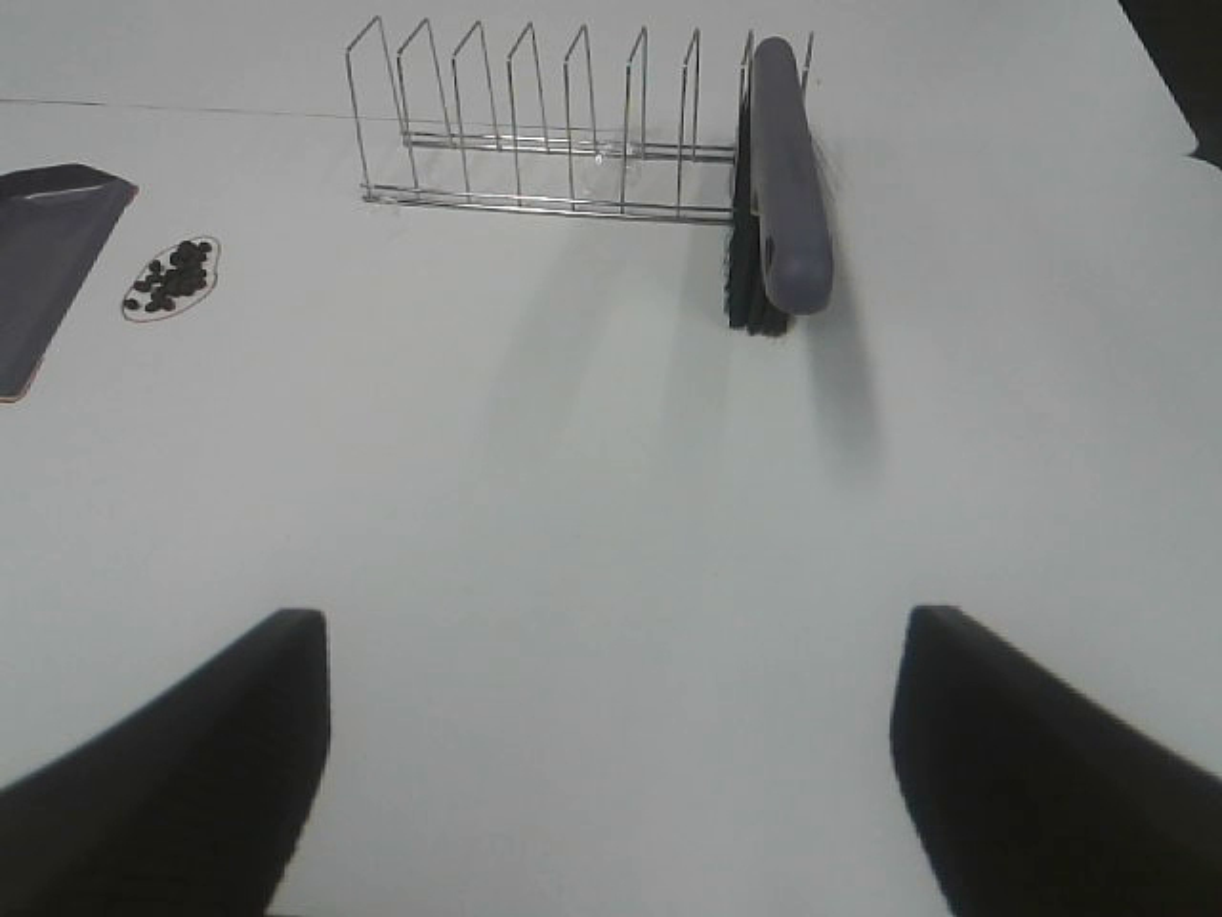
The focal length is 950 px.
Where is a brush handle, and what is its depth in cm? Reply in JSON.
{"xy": [795, 239], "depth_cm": 39.2}
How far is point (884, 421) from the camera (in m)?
0.510
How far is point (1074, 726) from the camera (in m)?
0.089
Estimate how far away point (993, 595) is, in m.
0.432
